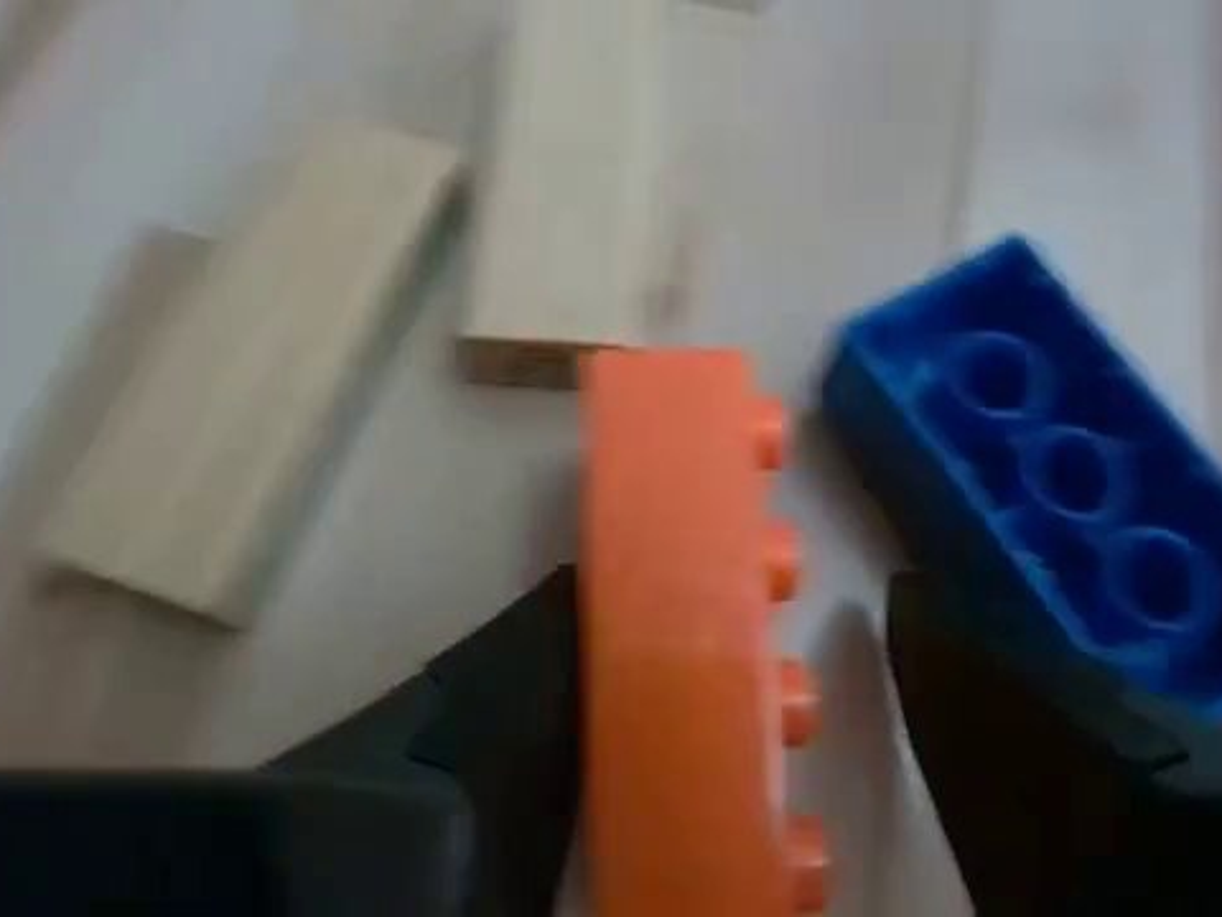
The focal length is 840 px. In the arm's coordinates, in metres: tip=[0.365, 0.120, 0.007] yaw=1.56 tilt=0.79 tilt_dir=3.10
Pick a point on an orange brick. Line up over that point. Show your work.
Orange brick: pixel (688, 635)
Going straight down, the gripper lands at: (757, 609)
Offset right in the picture ≈ -0.010 m
Offset up in the picture ≈ -0.009 m
Picture right, in the arm's axes = (cos(yaw), sin(yaw)) = (cos(1.56), sin(1.56)) = (0.011, 1.000)
Picture up, in the arm's axes = (-sin(yaw), cos(yaw)) = (-1.000, 0.011)
Move = offset right * picture right + offset up * picture up = -0.010 * (0.011, 1.000) + (-0.009) * (-1.000, 0.011) = (0.009, -0.010) m
Target = tip + move = (0.365, 0.120) + (0.009, -0.010) = (0.374, 0.110) m
Length of the move = sqrt(0.009^2 + (-0.010)^2) = 0.013 m
Lined up already (within 0.02 m)? 0.013 < 0.02, so yes
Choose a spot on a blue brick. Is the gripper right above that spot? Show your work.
Blue brick: pixel (1080, 510)
Going straight down, the gripper lands at: (757, 609)
Offset right in the picture ≈ 0.042 m
Offset up in the picture ≈ 0.011 m
Picture right, in the arm's axes = (cos(yaw), sin(yaw)) = (cos(1.56), sin(1.56)) = (0.011, 1.000)
Picture up, in the arm's axes = (-sin(yaw), cos(yaw)) = (-1.000, 0.011)
Move = offset right * picture right + offset up * picture up = 0.042 * (0.011, 1.000) + 0.011 * (-1.000, 0.011) = (-0.011, 0.042) m
Target = tip + move = (0.365, 0.120) + (-0.011, 0.042) = (0.354, 0.162) m
Length of the move = sqrt((-0.011)^2 + 0.042^2) = 0.043 m
Lined up (within 0.02 m)? 0.043 >= 0.02, so no
